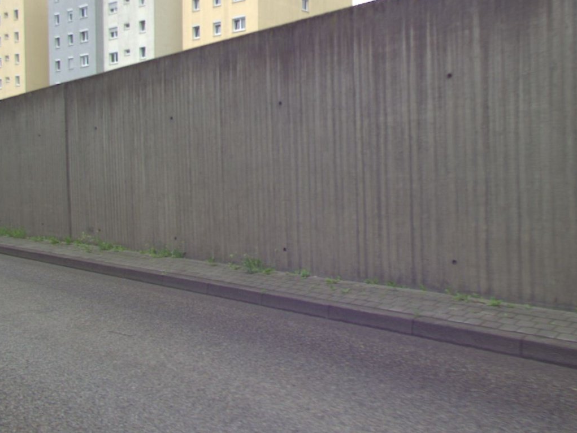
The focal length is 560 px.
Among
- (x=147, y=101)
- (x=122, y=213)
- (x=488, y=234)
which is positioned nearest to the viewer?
(x=488, y=234)

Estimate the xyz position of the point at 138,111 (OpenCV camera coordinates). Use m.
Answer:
(-2.63, -1.81, 9.95)

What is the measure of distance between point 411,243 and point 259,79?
3.18m

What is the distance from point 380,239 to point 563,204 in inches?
83.6

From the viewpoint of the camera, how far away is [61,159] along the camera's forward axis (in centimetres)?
1213

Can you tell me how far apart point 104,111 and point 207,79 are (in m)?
3.10

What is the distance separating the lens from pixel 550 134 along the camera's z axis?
5177 mm

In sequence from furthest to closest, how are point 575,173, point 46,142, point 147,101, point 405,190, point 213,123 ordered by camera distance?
point 46,142
point 147,101
point 213,123
point 405,190
point 575,173

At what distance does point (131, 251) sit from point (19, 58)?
6909cm

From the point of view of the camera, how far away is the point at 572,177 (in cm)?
512

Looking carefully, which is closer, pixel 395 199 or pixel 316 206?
pixel 395 199

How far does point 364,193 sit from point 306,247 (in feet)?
3.92

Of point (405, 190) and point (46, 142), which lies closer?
point (405, 190)

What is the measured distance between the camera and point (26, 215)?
13.5 metres

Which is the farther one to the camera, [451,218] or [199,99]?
[199,99]

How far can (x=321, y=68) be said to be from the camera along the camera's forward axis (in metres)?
6.99

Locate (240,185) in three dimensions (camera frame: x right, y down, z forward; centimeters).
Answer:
(-69, -44, 828)

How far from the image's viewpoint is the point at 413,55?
6.14m

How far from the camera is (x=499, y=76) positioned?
5396 mm

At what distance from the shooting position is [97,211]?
11.2 m

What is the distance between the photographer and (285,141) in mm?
7516

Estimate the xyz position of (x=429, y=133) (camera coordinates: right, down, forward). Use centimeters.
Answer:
(155, -89, 607)

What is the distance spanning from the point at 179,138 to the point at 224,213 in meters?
1.59
